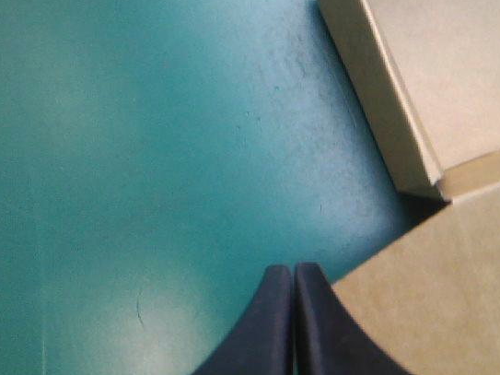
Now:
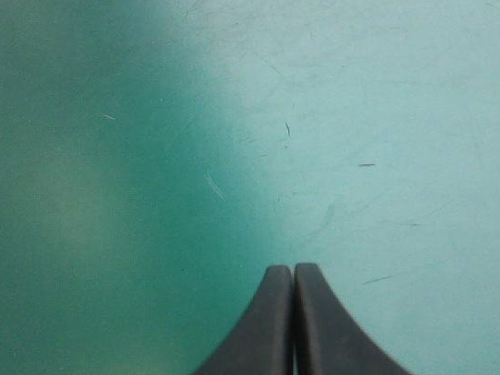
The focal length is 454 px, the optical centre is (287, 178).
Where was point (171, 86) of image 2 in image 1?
[197, 253]
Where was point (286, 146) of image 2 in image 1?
hidden
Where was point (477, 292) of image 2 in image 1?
out of view
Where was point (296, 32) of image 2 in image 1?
[305, 206]
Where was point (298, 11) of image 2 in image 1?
[308, 183]
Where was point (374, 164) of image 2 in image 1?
hidden
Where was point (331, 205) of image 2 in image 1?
out of view
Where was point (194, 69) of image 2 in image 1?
[217, 238]
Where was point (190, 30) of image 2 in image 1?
[211, 195]
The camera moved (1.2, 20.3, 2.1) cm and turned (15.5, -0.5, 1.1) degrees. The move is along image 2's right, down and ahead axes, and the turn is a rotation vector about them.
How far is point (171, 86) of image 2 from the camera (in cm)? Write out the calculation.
Match in image 1: (197, 253)
Lens distortion: small
Without the rotation = (197, 253) rotated by (-15.5, 0.5, -1.1) degrees = (196, 390)
Disparity in y = 390 - 86 = 304 px
Pixels from centre = 390 - 178 = 212 px
Depth = (focal length · move down - pixels from centre · move ahead) / disparity = (454 · 20.3 - 212 · 2.1) / 304 = (9216.2 - 445.2) / 304 = 8771 / 304 = 28.9 cm
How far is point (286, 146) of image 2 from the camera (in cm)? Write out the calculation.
Match in image 1: hidden, so can't triangulate
Estimated depth ≈ 26.2 cm
